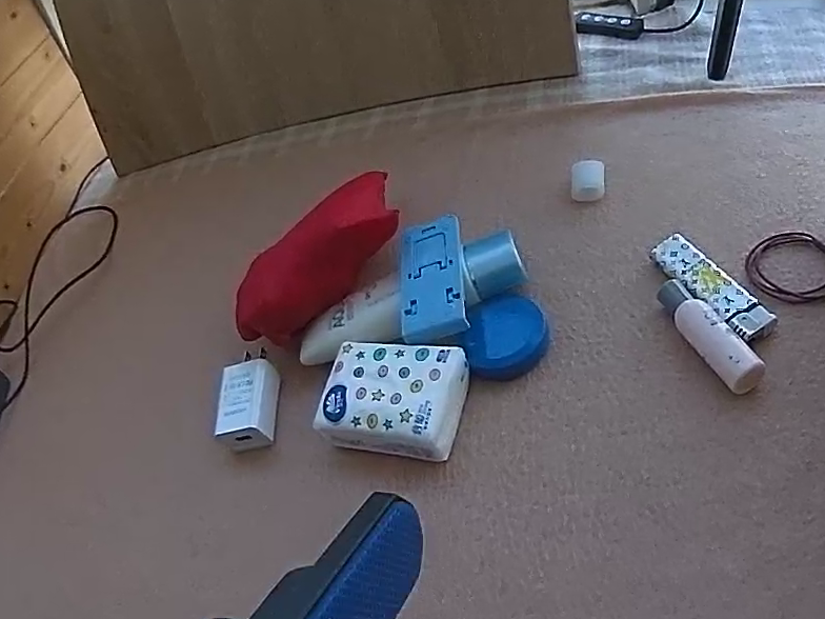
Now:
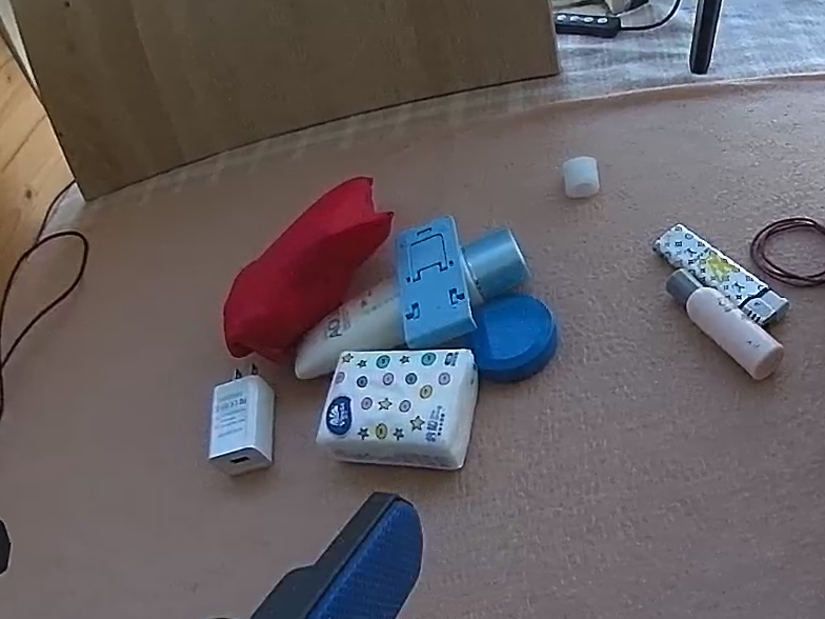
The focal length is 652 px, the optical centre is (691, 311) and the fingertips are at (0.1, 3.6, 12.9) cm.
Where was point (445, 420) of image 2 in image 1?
[432, 414]
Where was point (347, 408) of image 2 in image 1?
[343, 397]
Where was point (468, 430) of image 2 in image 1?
[456, 424]
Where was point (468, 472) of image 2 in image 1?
[453, 464]
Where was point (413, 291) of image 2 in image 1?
[412, 287]
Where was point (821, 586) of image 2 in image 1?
[780, 603]
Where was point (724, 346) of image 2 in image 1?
[707, 359]
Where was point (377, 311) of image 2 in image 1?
[379, 304]
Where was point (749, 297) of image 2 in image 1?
[737, 311]
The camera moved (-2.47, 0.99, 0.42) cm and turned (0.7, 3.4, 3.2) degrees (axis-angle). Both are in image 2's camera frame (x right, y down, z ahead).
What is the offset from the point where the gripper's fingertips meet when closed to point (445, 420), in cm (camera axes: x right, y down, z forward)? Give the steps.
Same point in image 1: (432, 414)
Lens distortion: large, but it has little effect on this depth
Without the rotation = (432, 414) rotated by (-0.7, -3.4, -3.2) degrees = (392, 441)
Disparity in x = 392 - 445 = -53 px
Pixels from centre = 392 - 691 = -299 px
Depth = (focal length * move right - pixels from centre * move ahead) / disparity = (652 * (-2.47) - (-299) * 0.42) / (-53) = (-1610.44 - (-125.58)) / (-53) = -1484.86 / (-53) = 28.0 cm
Right of the camera ≈ -11.2 cm
Down from the camera ≈ 5.0 cm
From the fingertips = (right, down, depth) - fingertips = (-11.2, 5.0, 28.0) - (0.1, 3.6, 12.9) = (-11.3, 1.4, 15.1) cm
Would closing now pinch that exact spot? no
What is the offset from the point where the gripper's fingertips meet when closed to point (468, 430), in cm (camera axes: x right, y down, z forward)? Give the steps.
Same point in image 1: (456, 424)
Lens distortion: small
Without the rotation = (456, 424) rotated by (-0.7, -3.4, -3.2) degrees = (418, 449)
Disparity in x = 418 - 468 = -50 px
Pixels from centre = 418 - 691 = -273 px
Depth = (focal length * move right - pixels from centre * move ahead) / disparity = (652 * (-2.47) - (-273) * 0.42) / (-50) = (-1610.44 - (-114.66)) / (-50) = -1495.78 / (-50) = 29.9 cm
Right of the camera ≈ -10.8 cm
Down from the camera ≈ 5.8 cm
From the fingertips = (right, down, depth) - fingertips = (-10.8, 5.8, 29.9) - (0.1, 3.6, 12.9) = (-10.9, 2.2, 17.0) cm
Would closing now pinch that exact spot? no
